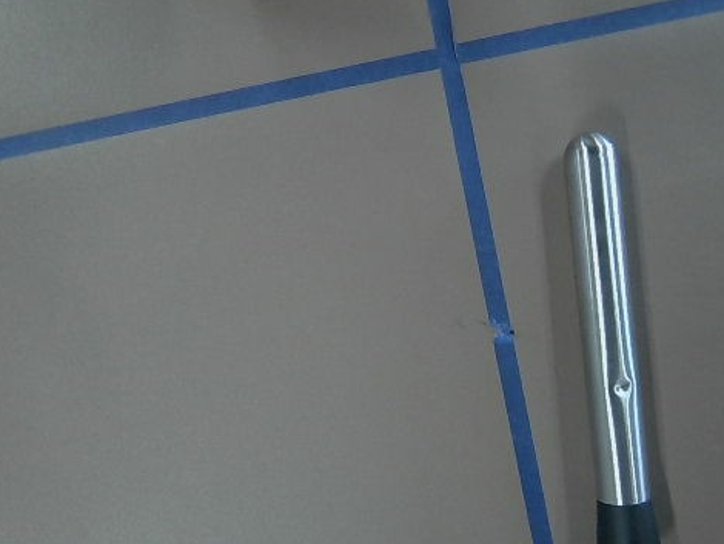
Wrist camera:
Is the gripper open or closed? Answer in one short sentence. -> It can't be told, because no gripper is visible in the photo.
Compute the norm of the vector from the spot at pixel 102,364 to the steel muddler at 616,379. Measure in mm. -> About 251 mm
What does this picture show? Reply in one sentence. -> A shiny metal rod with a rounded tip and a black end lies on a grey surface marked with crossing strips of blue tape.
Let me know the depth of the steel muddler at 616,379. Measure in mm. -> About 327 mm
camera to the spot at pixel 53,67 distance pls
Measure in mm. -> About 363 mm
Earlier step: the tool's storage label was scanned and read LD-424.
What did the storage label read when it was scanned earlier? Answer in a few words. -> It read LD-424.
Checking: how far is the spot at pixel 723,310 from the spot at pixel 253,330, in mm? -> About 231 mm
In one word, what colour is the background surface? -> Grey
